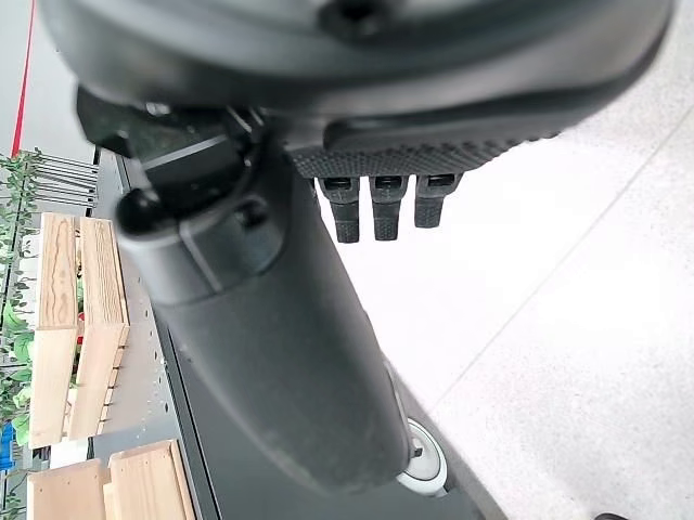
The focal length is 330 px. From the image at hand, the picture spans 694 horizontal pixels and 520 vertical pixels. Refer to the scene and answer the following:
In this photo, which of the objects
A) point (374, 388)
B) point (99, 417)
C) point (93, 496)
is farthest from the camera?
point (99, 417)

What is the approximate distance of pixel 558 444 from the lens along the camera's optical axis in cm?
46.9

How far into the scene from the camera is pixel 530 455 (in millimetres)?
493

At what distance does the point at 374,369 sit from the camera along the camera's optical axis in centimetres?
8.0

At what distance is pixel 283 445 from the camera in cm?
7.2

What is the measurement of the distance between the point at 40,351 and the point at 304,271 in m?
0.75

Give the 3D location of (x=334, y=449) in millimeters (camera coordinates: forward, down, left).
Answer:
(75, 42, 2)

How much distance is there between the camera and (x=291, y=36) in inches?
1.61

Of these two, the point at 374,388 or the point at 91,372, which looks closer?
the point at 374,388

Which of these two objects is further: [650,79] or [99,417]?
[99,417]

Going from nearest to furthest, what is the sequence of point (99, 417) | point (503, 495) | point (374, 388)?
point (374, 388) → point (503, 495) → point (99, 417)

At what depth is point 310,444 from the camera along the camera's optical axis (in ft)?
0.24

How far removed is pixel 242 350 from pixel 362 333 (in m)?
0.03

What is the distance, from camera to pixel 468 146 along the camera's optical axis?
0.07 meters

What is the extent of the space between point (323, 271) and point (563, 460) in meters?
0.58

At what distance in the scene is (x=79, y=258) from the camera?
0.73 meters

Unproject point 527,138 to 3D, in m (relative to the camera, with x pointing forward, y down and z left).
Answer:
(0.061, -0.024, -0.034)

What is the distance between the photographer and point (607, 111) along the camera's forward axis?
431 mm

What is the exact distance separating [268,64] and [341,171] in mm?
41

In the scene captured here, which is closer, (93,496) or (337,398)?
(337,398)

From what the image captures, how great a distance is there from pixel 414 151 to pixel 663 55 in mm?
536

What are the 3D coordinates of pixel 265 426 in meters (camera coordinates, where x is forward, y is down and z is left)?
(0.070, 0.034, 0.017)
